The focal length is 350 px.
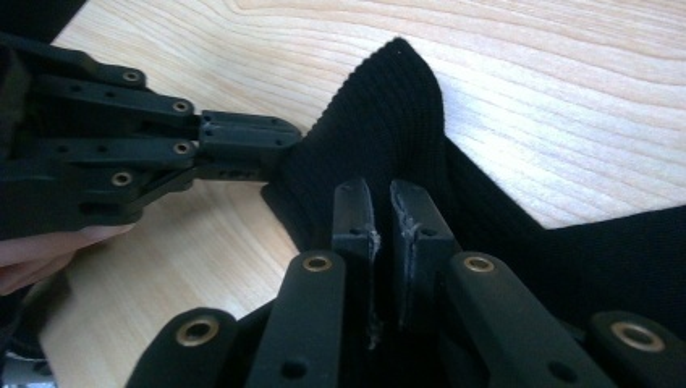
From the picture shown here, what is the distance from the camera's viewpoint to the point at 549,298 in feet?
0.297

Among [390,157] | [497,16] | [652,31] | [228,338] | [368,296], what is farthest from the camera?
[497,16]

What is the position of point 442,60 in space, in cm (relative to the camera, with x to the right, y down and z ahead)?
(4.4, -5.8, 15.3)

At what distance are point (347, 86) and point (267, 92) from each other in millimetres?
80

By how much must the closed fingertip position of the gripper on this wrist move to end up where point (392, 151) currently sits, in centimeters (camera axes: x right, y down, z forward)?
(0.6, -1.9, -0.9)

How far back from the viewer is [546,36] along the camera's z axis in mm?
139

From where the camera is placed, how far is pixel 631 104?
4.69 inches

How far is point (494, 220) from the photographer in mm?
103

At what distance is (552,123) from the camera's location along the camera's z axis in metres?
0.127

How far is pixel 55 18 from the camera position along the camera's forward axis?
1.028 feet

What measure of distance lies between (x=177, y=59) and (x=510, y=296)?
244 mm

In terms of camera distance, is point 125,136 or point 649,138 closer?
point 649,138

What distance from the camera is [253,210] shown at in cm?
16.1

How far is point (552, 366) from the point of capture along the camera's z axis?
0.151ft

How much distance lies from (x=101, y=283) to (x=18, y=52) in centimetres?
11.4

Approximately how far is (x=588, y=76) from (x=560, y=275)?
0.081 metres

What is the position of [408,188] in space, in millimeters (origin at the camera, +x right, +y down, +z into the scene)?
(18, -1, 94)

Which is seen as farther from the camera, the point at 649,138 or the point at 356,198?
the point at 649,138

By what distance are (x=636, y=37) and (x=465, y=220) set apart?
97 millimetres

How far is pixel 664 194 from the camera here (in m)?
0.107

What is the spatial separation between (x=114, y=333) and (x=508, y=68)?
8.36 inches

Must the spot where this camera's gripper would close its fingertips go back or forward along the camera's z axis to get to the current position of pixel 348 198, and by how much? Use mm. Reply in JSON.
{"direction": "back", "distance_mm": 22}

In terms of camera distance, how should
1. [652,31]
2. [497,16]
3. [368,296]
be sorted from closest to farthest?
[368,296] < [652,31] < [497,16]

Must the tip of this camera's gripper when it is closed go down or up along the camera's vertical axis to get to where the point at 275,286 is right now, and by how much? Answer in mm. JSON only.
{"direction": "down", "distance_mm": 32}

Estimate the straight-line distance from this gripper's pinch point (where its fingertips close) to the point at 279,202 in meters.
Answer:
0.046

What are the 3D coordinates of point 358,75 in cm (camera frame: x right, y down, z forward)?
(0.5, -4.0, 11.8)

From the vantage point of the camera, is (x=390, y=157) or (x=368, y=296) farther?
(x=390, y=157)
